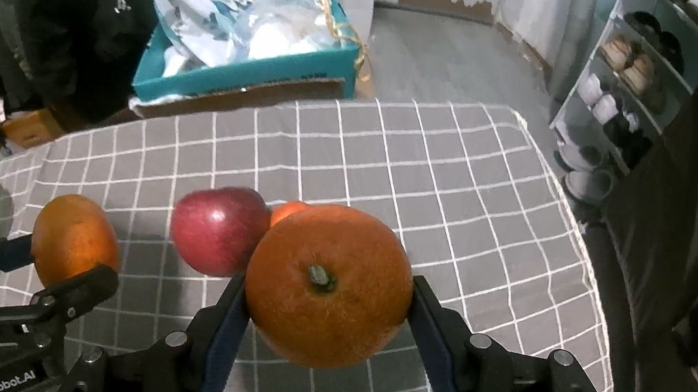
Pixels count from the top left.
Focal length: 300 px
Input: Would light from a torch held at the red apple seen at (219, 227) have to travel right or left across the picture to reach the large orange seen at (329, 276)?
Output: right
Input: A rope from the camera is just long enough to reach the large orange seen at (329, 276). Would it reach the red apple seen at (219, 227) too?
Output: no
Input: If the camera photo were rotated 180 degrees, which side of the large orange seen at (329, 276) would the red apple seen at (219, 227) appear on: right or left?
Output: right
